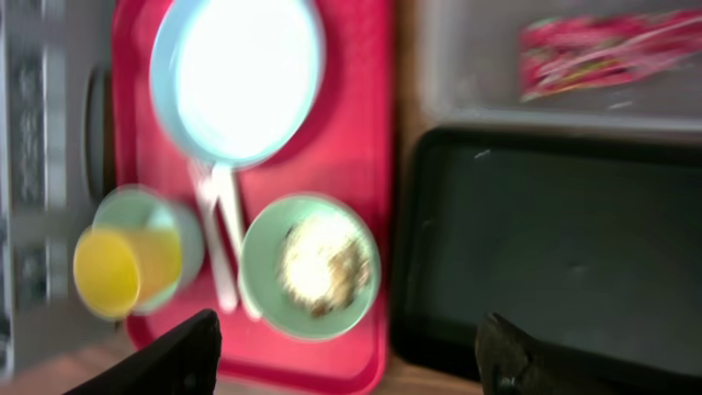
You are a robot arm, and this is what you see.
[request] How much more forward travel do the fingers need to be level with the small pale green-blue bowl at (289, 317)?
Options: 0.769 m | 0.359 m | 1.646 m | 0.167 m
[reply] 0.167 m
[request] Checking: how far is the black tray at (550, 228) from my camera right now?
Options: 0.272 m | 0.435 m | 0.694 m
[reply] 0.272 m
[request] If I wanted my jaws lined up with the white fork at (201, 173), how far would I slide sideways?
Options: 0.152 m left | 0.152 m right
[reply] 0.152 m left
